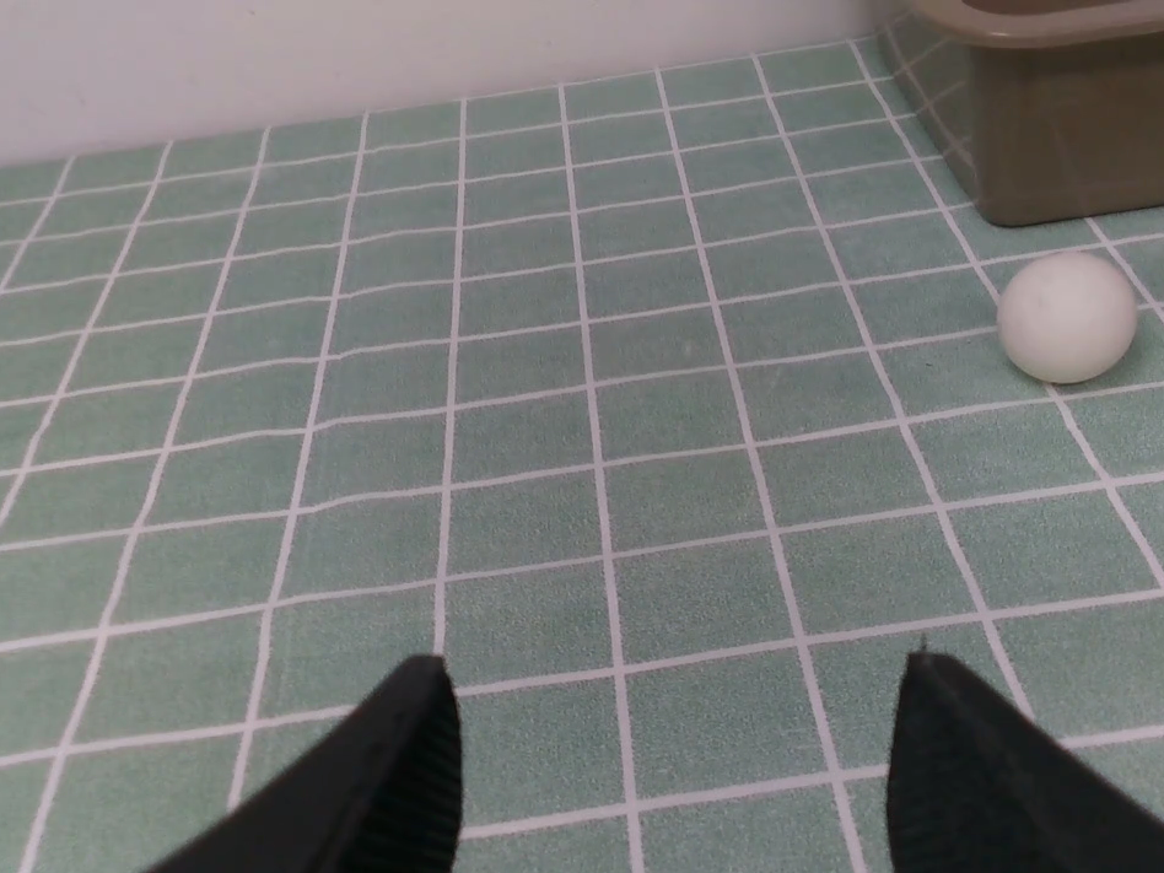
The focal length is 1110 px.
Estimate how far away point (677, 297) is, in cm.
41.0
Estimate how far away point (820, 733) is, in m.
0.270
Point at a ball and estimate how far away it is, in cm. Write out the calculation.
Pixel: (1070, 305)
Endpoints: (1067, 252), (1067, 383)
Size in the image = 383 − 252 = 131 px
Physical size ≈ 4.0 cm
Depth = focal length × physical size ÷ size in the image = 1110 × 4.0 ÷ 131 = 33.9 cm
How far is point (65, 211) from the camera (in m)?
0.500
